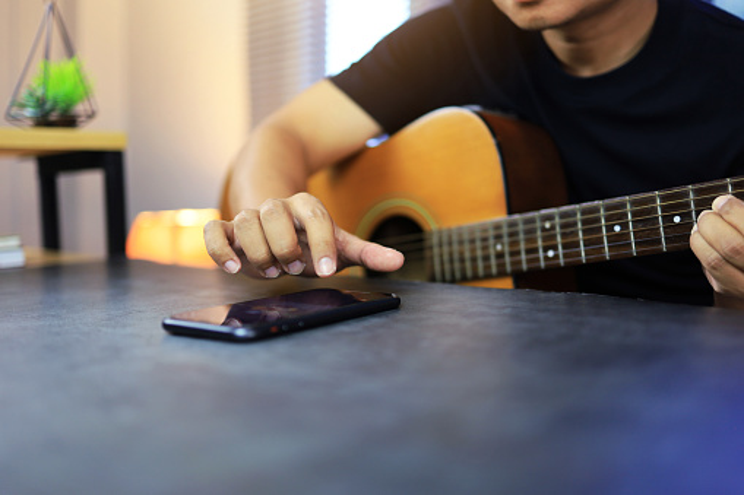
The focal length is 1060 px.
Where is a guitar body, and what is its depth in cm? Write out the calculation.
Position in the image: (446, 183)
Edge pixels: (309, 189), (563, 180)
Apparent size = sqrt((563 - 309)^2 + (189 - 180)^2) = 254 px
Actual size: about 31.4 cm
Distance from the camera = focal length * actual size / apparent size = 1060 * 31.4 / 254 = 131.0 cm
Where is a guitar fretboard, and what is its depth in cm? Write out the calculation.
Position in the image: (573, 232)
Edge pixels: (427, 262), (743, 194)
Apparent size = sqrt((743 - 427)^2 + (262 - 194)^2) = 323 px
Actual size: about 33.4 cm
Distance from the camera = focal length * actual size / apparent size = 1060 * 33.4 / 323 = 109.6 cm
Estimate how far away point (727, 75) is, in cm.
115.7
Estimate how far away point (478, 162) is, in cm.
127.0
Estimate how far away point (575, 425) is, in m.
0.575
